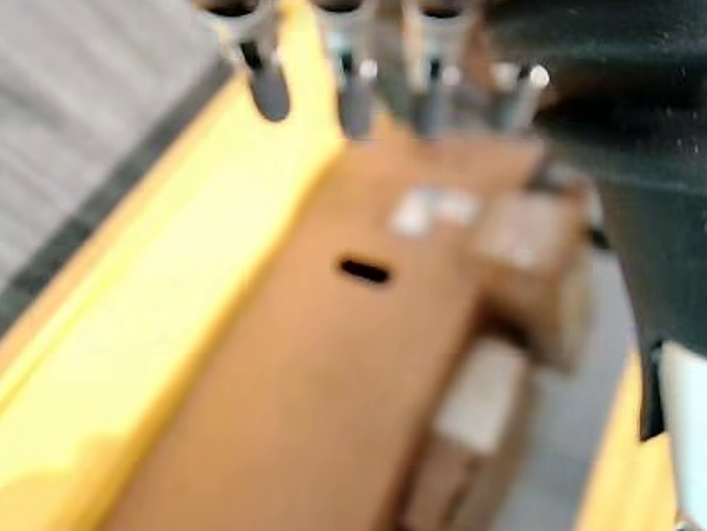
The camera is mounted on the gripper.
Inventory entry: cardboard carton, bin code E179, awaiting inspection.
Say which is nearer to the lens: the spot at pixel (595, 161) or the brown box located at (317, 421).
The spot at pixel (595, 161) is closest.
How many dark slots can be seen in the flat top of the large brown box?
There is one dark slot.
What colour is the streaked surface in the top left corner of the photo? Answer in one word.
Grey
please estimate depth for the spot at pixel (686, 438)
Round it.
Around 10 centimetres.
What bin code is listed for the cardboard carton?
Bin code E179
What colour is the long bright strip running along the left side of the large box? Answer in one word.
Yellow
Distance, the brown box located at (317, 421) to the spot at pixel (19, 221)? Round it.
I get 42 centimetres.
